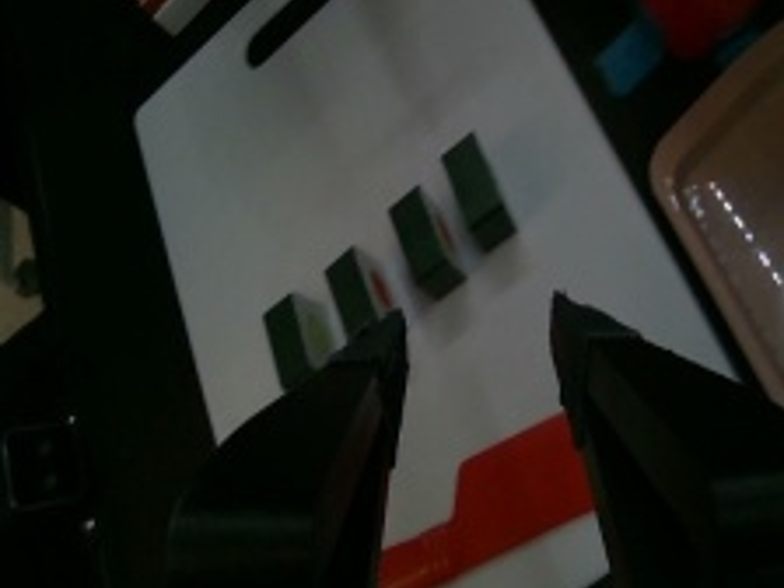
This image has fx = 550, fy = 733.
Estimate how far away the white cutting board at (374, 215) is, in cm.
34.3
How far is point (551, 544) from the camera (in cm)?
27.6
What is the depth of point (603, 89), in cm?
31.5
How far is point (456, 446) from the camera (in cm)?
30.1
